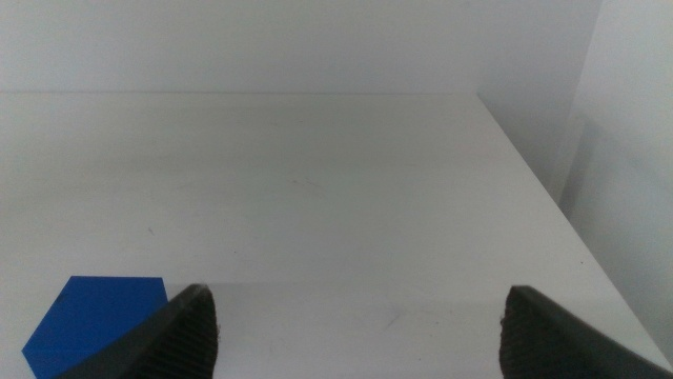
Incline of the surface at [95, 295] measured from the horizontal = 2 degrees
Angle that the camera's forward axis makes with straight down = 57 degrees
